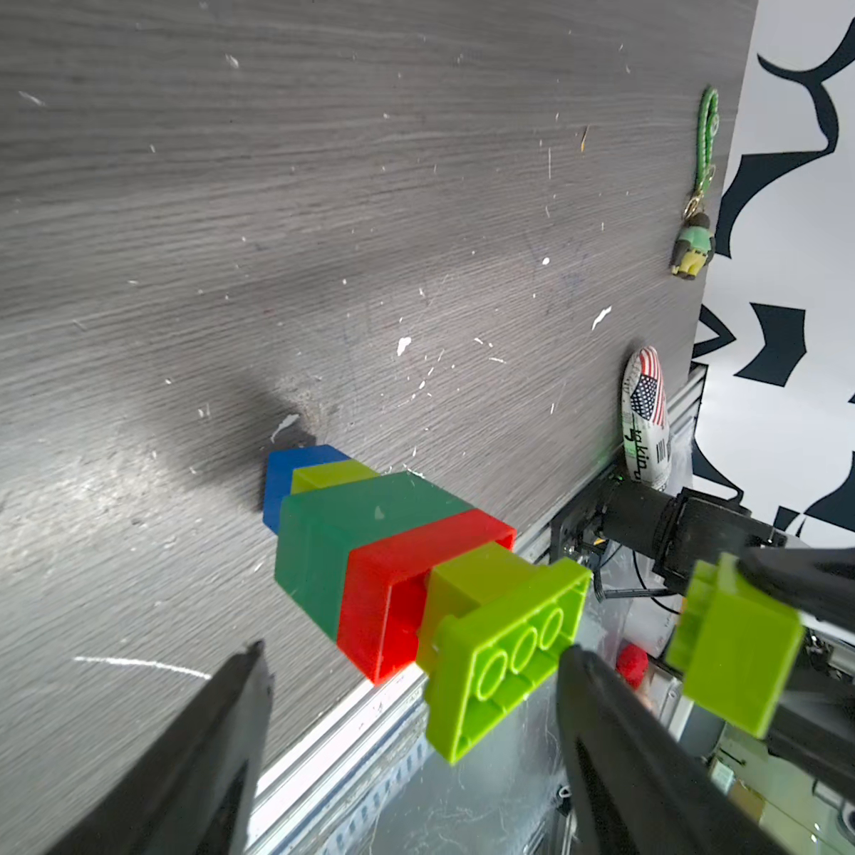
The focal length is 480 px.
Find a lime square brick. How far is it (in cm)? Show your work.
Position in the image: (738, 658)
Edges: (708, 709), (755, 589)
Size in pixels = √((755 - 708)² + (709 - 589)²) = 129 px
Physical size ≈ 3.2 cm
Distance = focal length · physical size / size in pixels = 480 · 3.2 / 129 = 11.9 cm
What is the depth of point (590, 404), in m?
0.43
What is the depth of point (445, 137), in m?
0.23
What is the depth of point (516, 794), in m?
0.57
